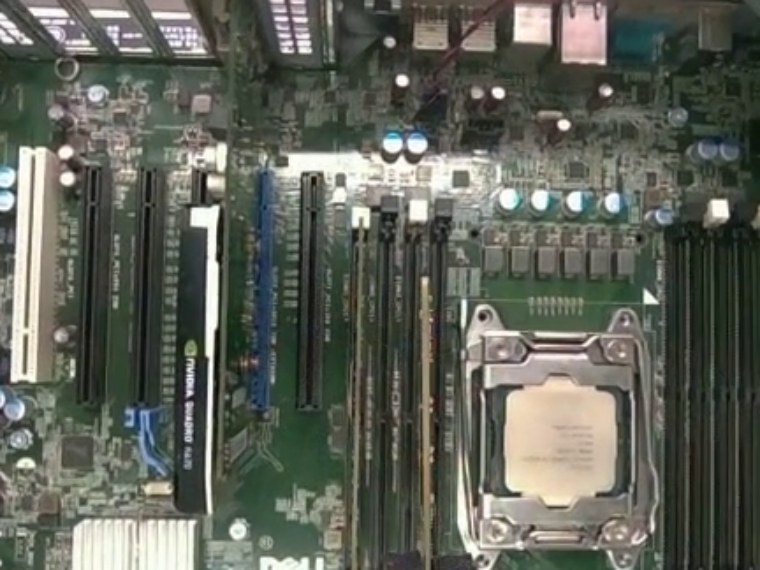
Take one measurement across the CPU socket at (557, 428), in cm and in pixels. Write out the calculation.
Physical size ≈ 8.2 cm
Endpoints: (557, 333), (557, 548)
Size in the image = 548 − 333 = 215 px
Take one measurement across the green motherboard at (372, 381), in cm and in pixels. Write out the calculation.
Physical size ≈ 25.3 cm
Endpoints: (15, 394), (667, 371)
Size in the image = √((667 − 15)² + (394 − 371)²) = 652 px
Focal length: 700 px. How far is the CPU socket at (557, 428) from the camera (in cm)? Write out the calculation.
Depth = focal length × physical size ÷ size in the image = 700 × 8.2 ÷ 215 = 26.7 cm
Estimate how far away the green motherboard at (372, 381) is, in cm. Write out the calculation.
Depth = focal length × physical size ÷ size in the image = 700 × 25.3 ÷ 652 = 27.2 cm
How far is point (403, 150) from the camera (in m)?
0.272
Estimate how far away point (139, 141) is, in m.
0.268
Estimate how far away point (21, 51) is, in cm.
26.0
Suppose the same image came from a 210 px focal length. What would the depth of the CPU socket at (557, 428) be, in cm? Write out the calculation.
Depth = focal length × physical size ÷ size in the image = 210 × 8.2 ÷ 215 = 8.0 cm
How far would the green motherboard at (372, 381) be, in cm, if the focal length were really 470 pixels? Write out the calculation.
Depth = focal length × physical size ÷ size in the image = 470 × 25.3 ÷ 652 = 18.2 cm
